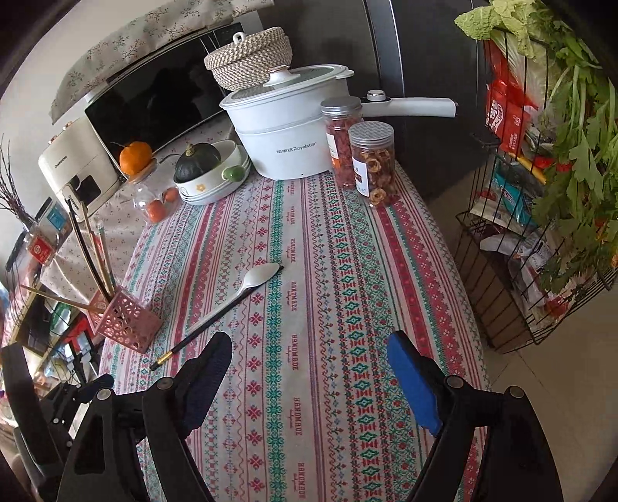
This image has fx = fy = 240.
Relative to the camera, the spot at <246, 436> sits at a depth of 200 mm.
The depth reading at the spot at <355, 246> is 306 mm.
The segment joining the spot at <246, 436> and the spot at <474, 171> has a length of 1105 mm.
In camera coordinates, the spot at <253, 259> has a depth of 334 mm.
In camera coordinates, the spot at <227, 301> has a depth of 301 mm.
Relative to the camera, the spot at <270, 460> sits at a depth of 181 mm.
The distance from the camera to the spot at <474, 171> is 755 mm.
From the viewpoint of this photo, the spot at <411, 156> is 516 mm away.
